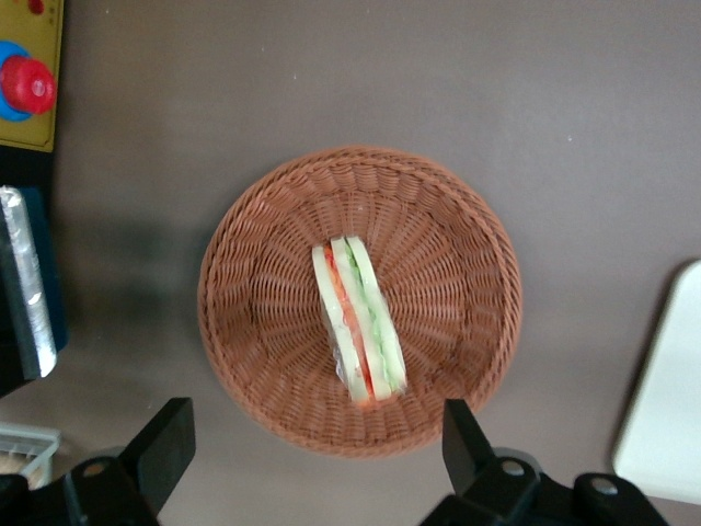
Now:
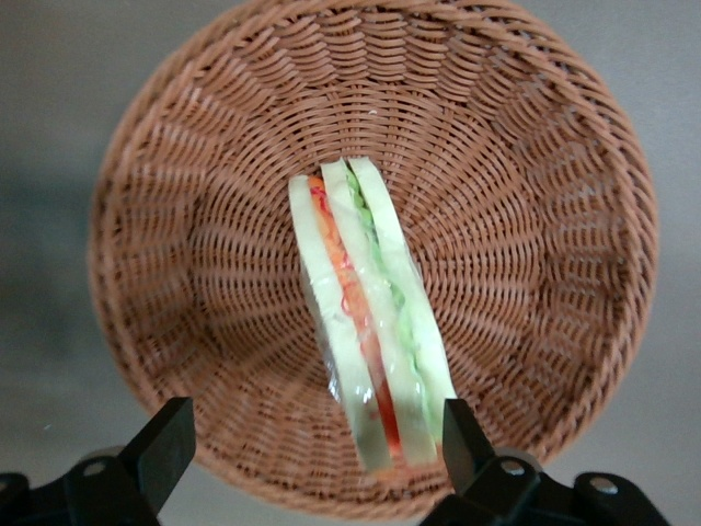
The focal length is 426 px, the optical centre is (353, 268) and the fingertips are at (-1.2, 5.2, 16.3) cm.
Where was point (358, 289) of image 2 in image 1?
[352, 312]
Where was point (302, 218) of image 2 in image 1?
[320, 272]
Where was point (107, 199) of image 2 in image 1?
[212, 262]
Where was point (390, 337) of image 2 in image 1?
[368, 336]
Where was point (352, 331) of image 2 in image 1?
[348, 333]
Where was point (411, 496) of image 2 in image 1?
[388, 443]
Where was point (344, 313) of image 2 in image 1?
[344, 325]
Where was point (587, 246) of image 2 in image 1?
[487, 285]
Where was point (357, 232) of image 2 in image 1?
[351, 280]
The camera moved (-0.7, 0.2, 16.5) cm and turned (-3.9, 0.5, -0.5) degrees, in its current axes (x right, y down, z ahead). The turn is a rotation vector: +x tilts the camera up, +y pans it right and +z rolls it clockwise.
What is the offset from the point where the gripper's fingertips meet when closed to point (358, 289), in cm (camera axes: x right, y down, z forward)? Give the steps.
Same point in image 1: (352, 312)
Lens distortion: small, but the shift is too small to rely on once the turn is undone
Depth ≈ 18.9 cm
Right of the camera = (x − centre x) × depth ÷ focal length = (358 − 353) × 18.9 ÷ 426 = 0.2 cm
Down from the camera = (y − centre y) × depth ÷ focal length = (289 − 268) × 18.9 ÷ 426 = 0.9 cm
From the fingertips = (right, down, depth) − fingertips = (0.2, 0.9, 18.9) − (-1.2, 5.2, 16.3) = (1.4, -4.3, 2.6) cm
Is that point where the fingertips would close? no
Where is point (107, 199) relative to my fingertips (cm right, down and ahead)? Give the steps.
Same point in image 1: (212, 262)
Lens distortion: small
Corrected for the turn = (212, 262) rotated by (3.9, -0.5, 0.5) degrees = (208, 232)
Shift in x = 208 − 107 = 101 px
Pixels from centre = 208 − 353 = -145 px
Depth = (focal length × move right − pixels from centre × move ahead) ÷ shift = (426 × (-0.7) − (-145) × 16.5) ÷ 101 = (-298.2 − (-2392.5)) ÷ 101 = 2094.3 ÷ 101 = 20.7 cm
Right of the camera = (x − centre x) × depth ÷ focal length = (107 − 353) × 20.7 ÷ 426 = -12.0 cm
Down from the camera = (y − centre y) × depth ÷ focal length = (199 − 268) × 20.7 ÷ 426 = -3.4 cm
From the fingertips = (right, down, depth) − fingertips = (-12.0, -3.4, 20.7) − (-1.2, 5.2, 16.3) = (-10.8, -8.6, 4.4) cm
Is that point where the fingertips would close? no
